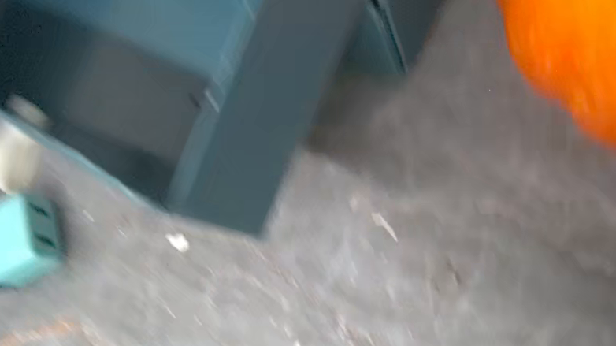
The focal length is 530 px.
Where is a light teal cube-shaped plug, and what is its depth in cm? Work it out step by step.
Pixel: (16, 233)
Endpoints: (7, 197), (20, 287)
Apparent size = sqrt((20 - 7)**2 + (287 - 197)**2) = 91 px
Real size ~ 4.9 cm
Depth = focal length * real size / apparent size = 530 * 4.9 / 91 = 28.5 cm
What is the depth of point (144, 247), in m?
0.30
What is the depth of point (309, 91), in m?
0.18
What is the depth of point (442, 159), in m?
0.26
